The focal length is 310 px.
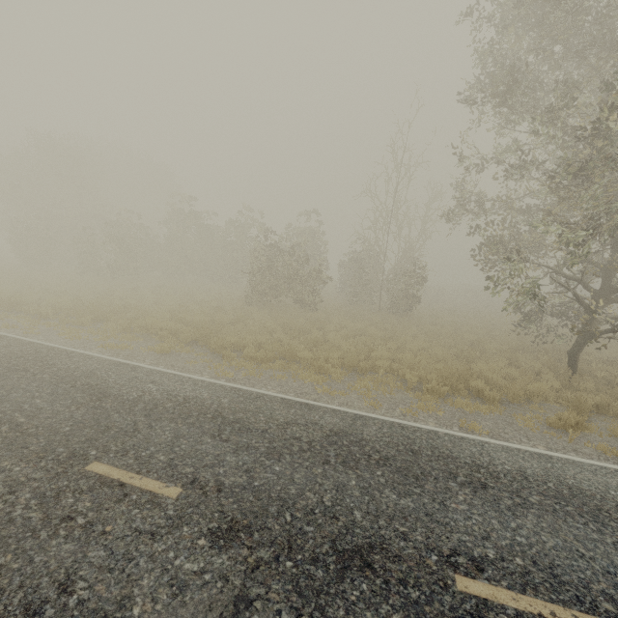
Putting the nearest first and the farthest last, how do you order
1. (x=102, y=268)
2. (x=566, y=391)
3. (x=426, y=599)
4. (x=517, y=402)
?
(x=426, y=599) < (x=517, y=402) < (x=566, y=391) < (x=102, y=268)

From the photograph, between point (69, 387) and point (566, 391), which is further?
point (566, 391)

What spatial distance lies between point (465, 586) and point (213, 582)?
267 cm

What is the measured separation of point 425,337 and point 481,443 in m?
10.3

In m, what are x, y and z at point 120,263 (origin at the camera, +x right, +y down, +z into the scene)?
(-13.90, -3.38, 22.75)

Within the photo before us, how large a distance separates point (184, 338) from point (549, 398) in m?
12.4

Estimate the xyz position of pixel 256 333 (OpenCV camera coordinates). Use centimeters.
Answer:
(-219, 102, 1284)

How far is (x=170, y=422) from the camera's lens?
229 inches

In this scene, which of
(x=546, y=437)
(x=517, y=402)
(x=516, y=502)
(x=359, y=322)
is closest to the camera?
(x=516, y=502)

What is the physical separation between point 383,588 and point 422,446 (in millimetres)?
3096

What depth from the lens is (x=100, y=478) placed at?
169 inches

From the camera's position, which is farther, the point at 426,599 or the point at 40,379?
the point at 40,379

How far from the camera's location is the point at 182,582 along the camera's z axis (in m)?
3.09

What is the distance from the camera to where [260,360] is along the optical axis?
10086 mm

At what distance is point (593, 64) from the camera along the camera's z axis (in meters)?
9.57

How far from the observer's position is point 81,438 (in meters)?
5.06

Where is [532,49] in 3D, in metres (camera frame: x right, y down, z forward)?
(6.59, -7.64, 9.11)

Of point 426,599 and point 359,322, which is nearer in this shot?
point 426,599

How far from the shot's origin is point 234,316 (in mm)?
17328

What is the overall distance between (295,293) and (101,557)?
1634cm

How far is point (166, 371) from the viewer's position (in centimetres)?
832
